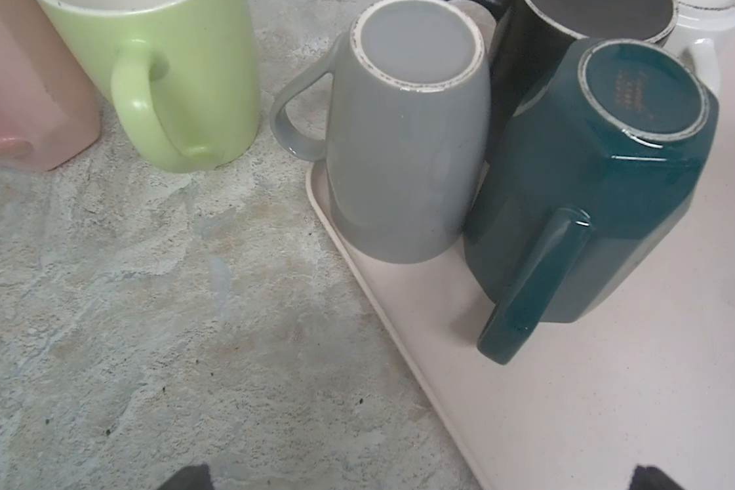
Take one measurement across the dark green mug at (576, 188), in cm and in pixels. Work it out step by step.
True size ≈ 12.7 cm
Endpoints: (486, 293), (683, 65)
Apparent size = √((683 − 486)² + (293 − 65)²) = 301 px
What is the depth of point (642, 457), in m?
0.205
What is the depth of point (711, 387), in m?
0.223
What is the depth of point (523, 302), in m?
0.169
